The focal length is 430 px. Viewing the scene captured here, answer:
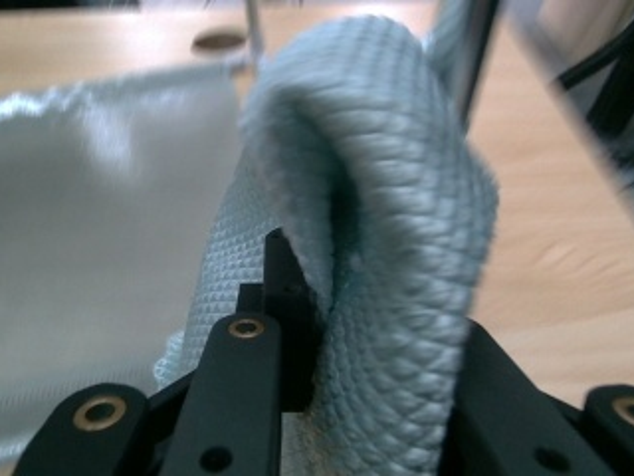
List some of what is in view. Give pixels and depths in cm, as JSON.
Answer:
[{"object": "woven cloth", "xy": [389, 199], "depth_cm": 6.3}]

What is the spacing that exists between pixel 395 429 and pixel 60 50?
43.4 cm

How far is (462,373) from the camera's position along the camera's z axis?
0.067m

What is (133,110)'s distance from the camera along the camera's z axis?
0.298m

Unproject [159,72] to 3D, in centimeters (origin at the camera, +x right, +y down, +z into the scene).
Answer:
(-12.6, -13.2, 33.5)

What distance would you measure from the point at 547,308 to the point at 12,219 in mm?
269

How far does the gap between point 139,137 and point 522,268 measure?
23.5 cm

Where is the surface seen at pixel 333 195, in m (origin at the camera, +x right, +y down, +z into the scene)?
(0.003, -0.008, 0.079)

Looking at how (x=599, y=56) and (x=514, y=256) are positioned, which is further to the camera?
(x=599, y=56)

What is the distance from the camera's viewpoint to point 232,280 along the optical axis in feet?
0.340

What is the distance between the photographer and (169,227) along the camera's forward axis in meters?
0.220

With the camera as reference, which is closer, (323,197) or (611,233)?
(323,197)

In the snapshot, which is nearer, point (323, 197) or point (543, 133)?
point (323, 197)

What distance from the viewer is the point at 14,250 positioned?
0.210 meters

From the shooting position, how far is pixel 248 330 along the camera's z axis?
76mm

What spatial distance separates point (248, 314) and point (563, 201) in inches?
8.22

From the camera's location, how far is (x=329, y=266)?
8.1 centimetres

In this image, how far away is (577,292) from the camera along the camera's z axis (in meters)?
0.192
